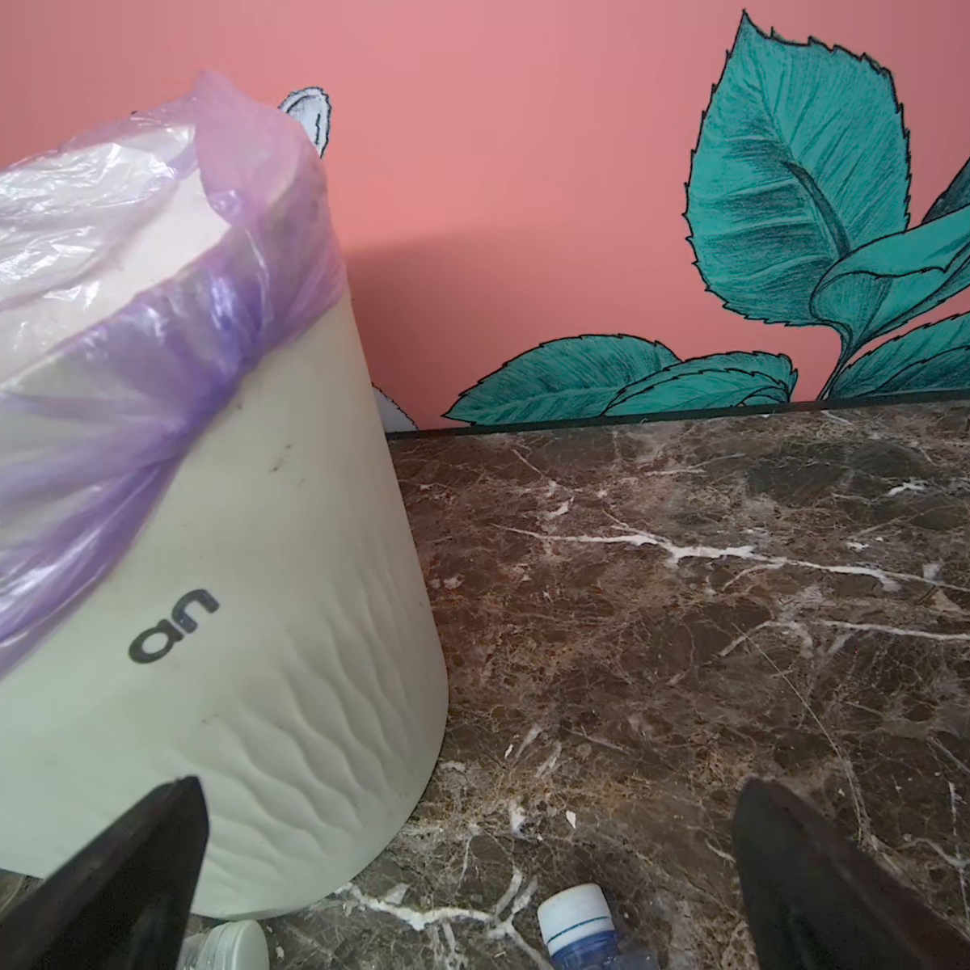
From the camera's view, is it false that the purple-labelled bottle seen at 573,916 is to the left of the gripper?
yes
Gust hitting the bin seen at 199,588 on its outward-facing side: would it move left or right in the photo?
right
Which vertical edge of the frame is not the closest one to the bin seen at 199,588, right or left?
right
